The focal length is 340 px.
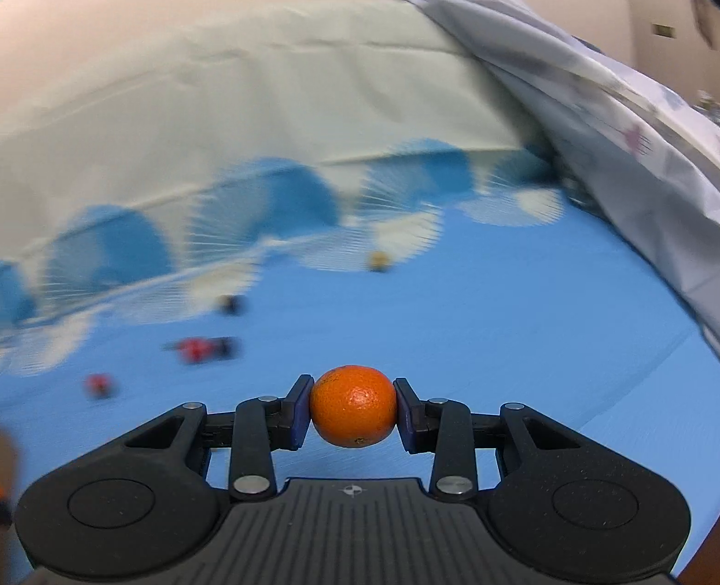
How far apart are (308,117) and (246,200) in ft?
0.561

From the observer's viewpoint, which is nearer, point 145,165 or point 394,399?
point 394,399

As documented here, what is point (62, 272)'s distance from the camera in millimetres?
429

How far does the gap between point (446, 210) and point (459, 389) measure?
392 millimetres

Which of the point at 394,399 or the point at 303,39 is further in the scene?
the point at 303,39

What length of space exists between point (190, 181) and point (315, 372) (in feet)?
1.226

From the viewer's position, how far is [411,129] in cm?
57.1

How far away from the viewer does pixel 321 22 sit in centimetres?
46.3

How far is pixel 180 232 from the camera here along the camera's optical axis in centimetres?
50.1

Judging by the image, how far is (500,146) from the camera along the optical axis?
62.6 cm

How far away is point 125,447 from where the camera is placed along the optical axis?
0.199 feet

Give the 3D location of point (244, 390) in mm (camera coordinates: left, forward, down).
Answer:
(115, 319, 97)

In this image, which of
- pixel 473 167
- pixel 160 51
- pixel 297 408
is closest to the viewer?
pixel 297 408

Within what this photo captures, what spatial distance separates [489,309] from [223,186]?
430 millimetres

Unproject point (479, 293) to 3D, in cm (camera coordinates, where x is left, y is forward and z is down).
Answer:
(-14.4, 40.2, 0.0)

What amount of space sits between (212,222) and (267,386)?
1.050ft

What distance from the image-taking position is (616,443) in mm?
207

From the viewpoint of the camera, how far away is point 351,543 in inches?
1.64

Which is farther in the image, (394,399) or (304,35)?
(304,35)

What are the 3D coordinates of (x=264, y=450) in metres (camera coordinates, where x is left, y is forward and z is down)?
(0.021, 0.068, 0.035)

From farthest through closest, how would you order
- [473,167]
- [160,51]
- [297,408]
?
[473,167] → [160,51] → [297,408]

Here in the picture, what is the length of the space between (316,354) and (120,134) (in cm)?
47.1

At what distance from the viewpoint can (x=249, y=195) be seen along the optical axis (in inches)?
20.51
